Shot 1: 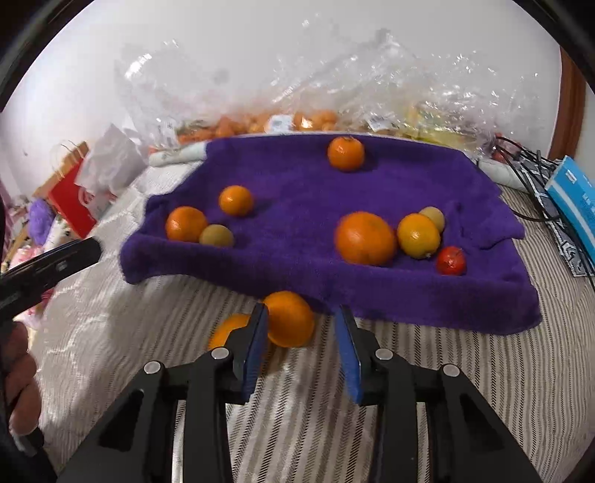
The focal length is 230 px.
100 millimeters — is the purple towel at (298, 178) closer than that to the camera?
No.

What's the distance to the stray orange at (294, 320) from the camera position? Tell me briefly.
125 millimeters or so.

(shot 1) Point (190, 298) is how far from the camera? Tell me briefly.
It's roughly 172 millimeters from the lens.

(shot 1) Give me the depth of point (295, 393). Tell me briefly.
118 millimeters or so.

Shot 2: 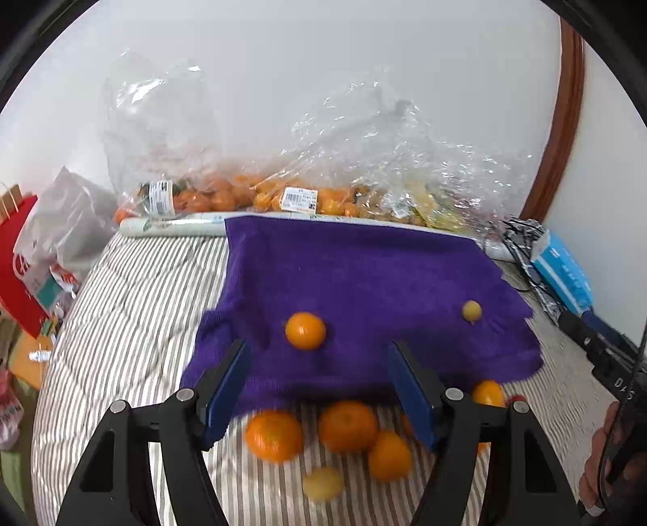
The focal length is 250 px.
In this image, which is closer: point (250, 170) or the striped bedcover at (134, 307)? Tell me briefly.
The striped bedcover at (134, 307), by the look of it.

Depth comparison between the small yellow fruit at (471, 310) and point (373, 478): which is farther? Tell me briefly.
The more distant is the small yellow fruit at (471, 310).

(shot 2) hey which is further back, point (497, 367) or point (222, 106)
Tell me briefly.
The farther one is point (222, 106).

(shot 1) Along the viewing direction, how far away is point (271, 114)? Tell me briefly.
352 millimeters from the camera.

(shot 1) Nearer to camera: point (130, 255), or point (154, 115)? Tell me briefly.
Point (130, 255), I think.

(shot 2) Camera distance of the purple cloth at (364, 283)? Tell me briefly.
Its depth is about 283 millimeters.

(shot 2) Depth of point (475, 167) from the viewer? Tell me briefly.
About 340 millimeters from the camera.

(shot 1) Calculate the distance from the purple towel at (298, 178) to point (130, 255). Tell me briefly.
Estimated: 200 millimeters.

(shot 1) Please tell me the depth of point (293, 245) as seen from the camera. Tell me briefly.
Somewhere near 190 millimeters.

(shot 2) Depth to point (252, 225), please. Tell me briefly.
281 millimeters, roughly.

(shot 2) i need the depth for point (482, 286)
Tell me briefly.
Somewhere near 292 millimeters.

